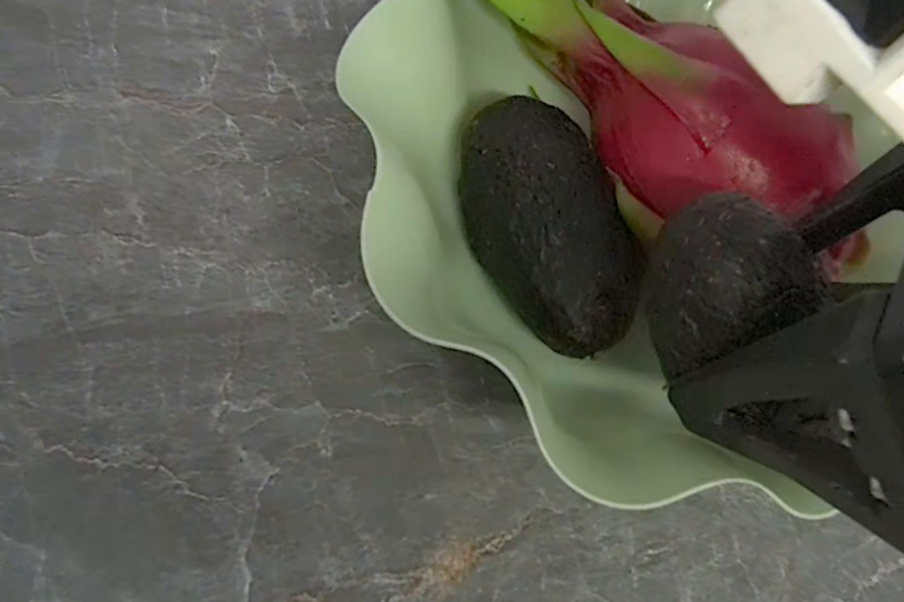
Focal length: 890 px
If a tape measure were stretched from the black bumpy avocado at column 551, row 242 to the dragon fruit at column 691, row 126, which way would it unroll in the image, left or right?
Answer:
right
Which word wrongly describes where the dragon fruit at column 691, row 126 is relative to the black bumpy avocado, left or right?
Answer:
left
